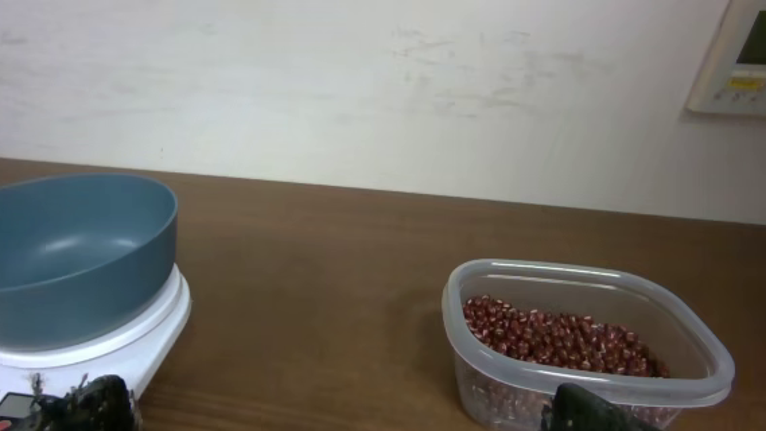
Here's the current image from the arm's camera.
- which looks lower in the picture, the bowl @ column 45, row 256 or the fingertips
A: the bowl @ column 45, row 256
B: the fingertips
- B
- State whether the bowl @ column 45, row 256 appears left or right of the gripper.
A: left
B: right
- A
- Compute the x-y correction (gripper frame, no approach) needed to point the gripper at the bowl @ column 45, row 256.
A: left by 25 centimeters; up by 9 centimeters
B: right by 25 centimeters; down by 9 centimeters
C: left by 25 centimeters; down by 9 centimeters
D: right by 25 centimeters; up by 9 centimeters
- C
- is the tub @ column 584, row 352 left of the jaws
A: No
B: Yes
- A
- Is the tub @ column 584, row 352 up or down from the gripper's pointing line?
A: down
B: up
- A
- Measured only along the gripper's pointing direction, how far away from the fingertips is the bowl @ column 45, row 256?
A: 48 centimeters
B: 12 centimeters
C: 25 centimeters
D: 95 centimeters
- C
